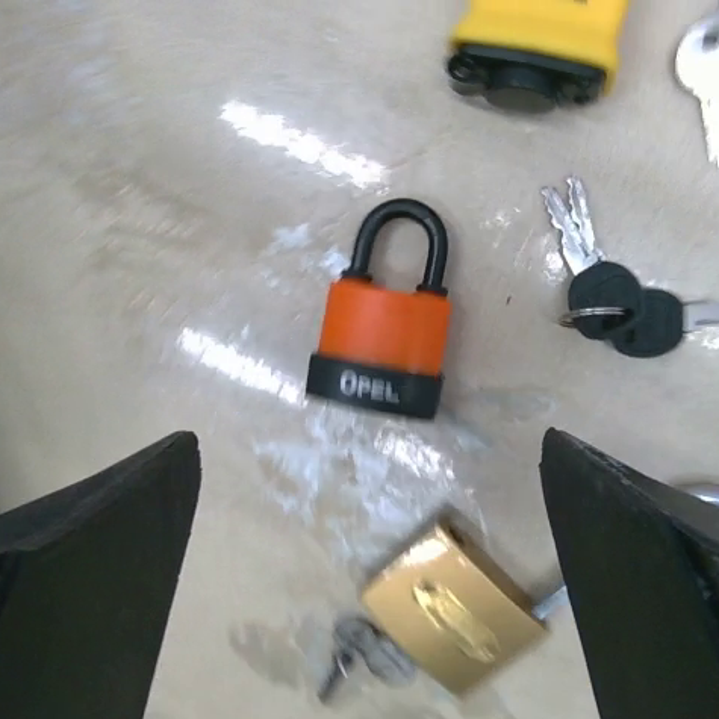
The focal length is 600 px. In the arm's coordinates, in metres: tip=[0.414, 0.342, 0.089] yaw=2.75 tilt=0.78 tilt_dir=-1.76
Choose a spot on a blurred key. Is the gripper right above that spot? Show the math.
Blurred key: pixel (389, 660)
Going straight down, the gripper lands at: (398, 409)
Offset right in the picture ≈ -0.008 m
Offset up in the picture ≈ -0.110 m
Picture right, in the arm's axes = (cos(yaw), sin(yaw)) = (cos(2.75), sin(2.75)) = (-0.924, 0.382)
Picture up, in the arm's axes = (-sin(yaw), cos(yaw)) = (-0.382, -0.924)
Move = offset right × picture right + offset up × picture up = -0.008 × (-0.924, 0.382) + (-0.110) × (-0.382, -0.924) = (0.049, 0.099) m
Target = tip + move = (0.414, 0.342) + (0.049, 0.099) = (0.463, 0.441) m
Distance to move = √(0.049² + 0.099²) = 0.110 m
Lined up (within 0.02 m)? 0.110 ≥ 0.02, so no
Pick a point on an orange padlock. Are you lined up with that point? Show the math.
Orange padlock: pixel (383, 336)
Going straight down, the gripper lands at: (398, 409)
Offset right in the picture ≈ -0.005 m
Offset up in the picture ≈ 0.024 m
Picture right, in the arm's axes = (cos(yaw), sin(yaw)) = (cos(2.75), sin(2.75)) = (-0.924, 0.382)
Picture up, in the arm's axes = (-sin(yaw), cos(yaw)) = (-0.382, -0.924)
Move = offset right × picture right + offset up × picture up = -0.005 × (-0.924, 0.382) + 0.024 × (-0.382, -0.924) = (-0.005, -0.024) m
Target = tip + move = (0.414, 0.342) + (-0.005, -0.024) = (0.409, 0.318) m
Distance to move = √((-0.005)² + (-0.024)²) = 0.025 m
Lined up (within 0.02 m)? 0.025 ≥ 0.02, so no
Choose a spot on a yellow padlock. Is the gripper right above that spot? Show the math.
Yellow padlock: pixel (538, 35)
Going straight down, the gripper lands at: (398, 409)
Offset right in the picture ≈ 0.042 m
Offset up in the picture ≈ 0.109 m
Picture right, in the arm's axes = (cos(yaw), sin(yaw)) = (cos(2.75), sin(2.75)) = (-0.924, 0.382)
Picture up, in the arm's axes = (-sin(yaw), cos(yaw)) = (-0.382, -0.924)
Move = offset right × picture right + offset up × picture up = 0.042 × (-0.924, 0.382) + 0.109 × (-0.382, -0.924) = (-0.080, -0.085) m
Target = tip + move = (0.414, 0.342) + (-0.080, -0.085) = (0.334, 0.257) m
Distance to move = √((-0.080)² + (-0.085)²) = 0.117 m
Lined up (within 0.02 m)? 0.117 ≥ 0.02, so no
